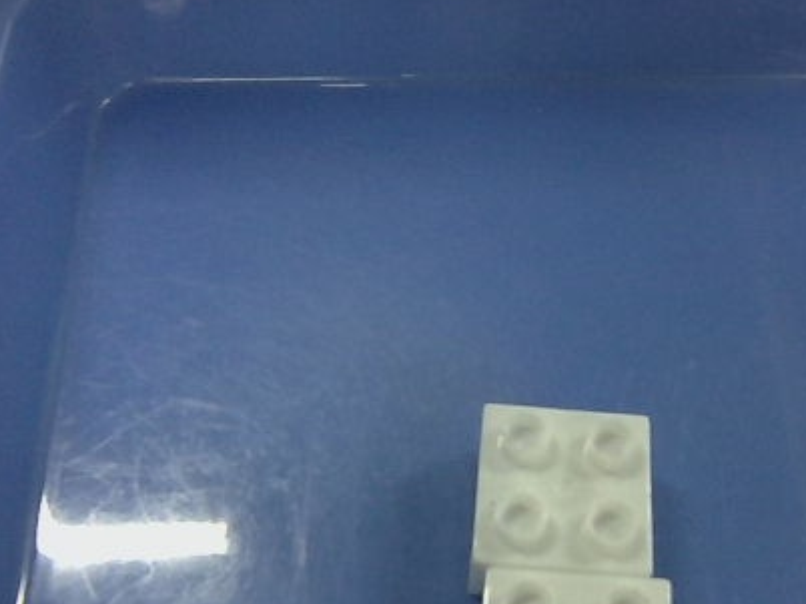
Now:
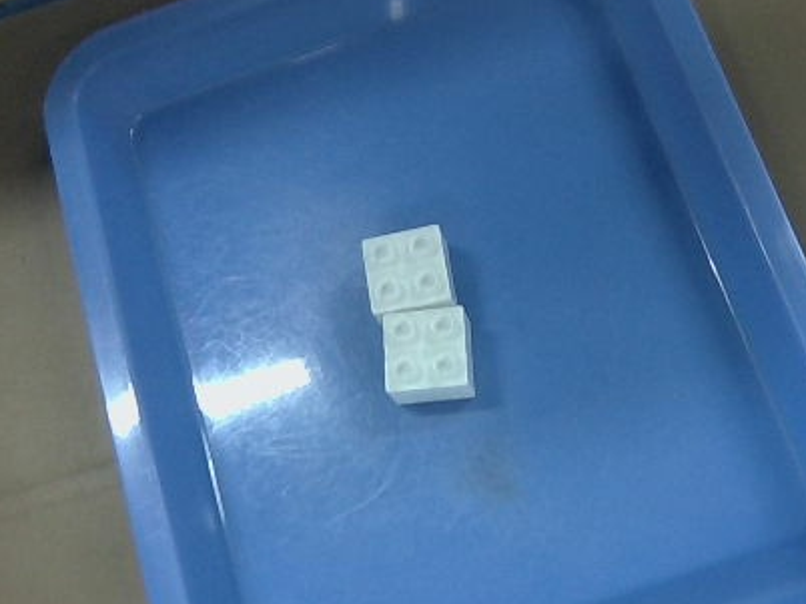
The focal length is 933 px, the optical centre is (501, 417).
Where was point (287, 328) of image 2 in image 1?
[270, 533]
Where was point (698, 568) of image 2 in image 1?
out of view
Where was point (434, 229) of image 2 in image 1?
[640, 424]
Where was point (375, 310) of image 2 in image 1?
[481, 551]
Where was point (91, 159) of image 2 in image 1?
[2, 105]
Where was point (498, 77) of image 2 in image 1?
[765, 208]
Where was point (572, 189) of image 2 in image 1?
out of view
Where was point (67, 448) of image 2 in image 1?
out of view
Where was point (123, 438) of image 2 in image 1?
out of view
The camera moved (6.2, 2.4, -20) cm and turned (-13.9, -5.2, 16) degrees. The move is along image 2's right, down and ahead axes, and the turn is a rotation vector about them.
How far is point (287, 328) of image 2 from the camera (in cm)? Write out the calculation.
Match in image 1: (270, 533)
Lens distortion: small
Corrected for the turn = (270, 533) rotated by (13.9, 5.2, -16) degrees = (367, 355)
Disparity in x = 367 - 287 = 80 px
Pixels from centre = 367 - 501 = -134 px
Depth = (focal length × move right - pixels from centre × move ahead) / disparity = (933 × 6.2 - (-134) × (-20)) / 80 = (5784.6 - 2680) / 80 = 3104.6 / 80 = 38.8 cm
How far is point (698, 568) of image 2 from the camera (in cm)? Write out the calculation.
Match in image 1: out of view, so can't triangulate
Depth ≈ 34.5 cm
